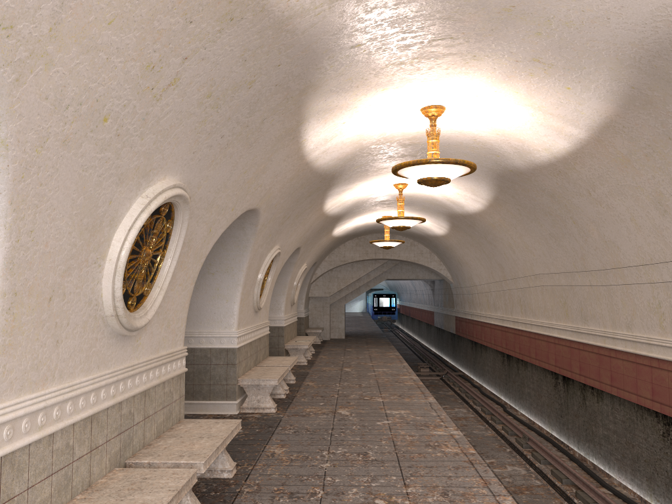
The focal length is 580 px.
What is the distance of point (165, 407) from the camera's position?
5.39 meters

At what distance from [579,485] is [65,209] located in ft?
25.9

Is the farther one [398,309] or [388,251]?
[398,309]

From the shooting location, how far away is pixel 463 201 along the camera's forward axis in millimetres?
12159

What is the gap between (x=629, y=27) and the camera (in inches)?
174

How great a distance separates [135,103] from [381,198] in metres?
10.4

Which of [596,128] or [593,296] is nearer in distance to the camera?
[596,128]

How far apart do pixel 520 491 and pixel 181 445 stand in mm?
5822

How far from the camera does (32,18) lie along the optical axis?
7.36 ft

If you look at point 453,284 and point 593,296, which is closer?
point 593,296

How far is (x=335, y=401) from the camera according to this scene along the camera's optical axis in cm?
962

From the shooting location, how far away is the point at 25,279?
2.98 m

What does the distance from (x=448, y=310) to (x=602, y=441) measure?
14071 mm

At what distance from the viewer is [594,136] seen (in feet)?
20.9

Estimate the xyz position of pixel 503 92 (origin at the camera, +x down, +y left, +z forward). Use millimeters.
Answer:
(-1722, -1815, 6298)

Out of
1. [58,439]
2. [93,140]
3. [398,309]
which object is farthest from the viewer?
[398,309]

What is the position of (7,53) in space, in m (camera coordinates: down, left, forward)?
(-0.76, 1.26, 2.24)

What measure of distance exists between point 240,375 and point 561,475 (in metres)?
5.08

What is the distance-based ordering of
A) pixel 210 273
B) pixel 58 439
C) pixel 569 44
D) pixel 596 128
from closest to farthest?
pixel 58 439, pixel 569 44, pixel 596 128, pixel 210 273

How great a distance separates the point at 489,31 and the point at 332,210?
7.87m

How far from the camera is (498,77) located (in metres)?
5.92

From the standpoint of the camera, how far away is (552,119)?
6.55 meters

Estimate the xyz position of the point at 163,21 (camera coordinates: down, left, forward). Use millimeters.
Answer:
(-1176, 881, 2975)
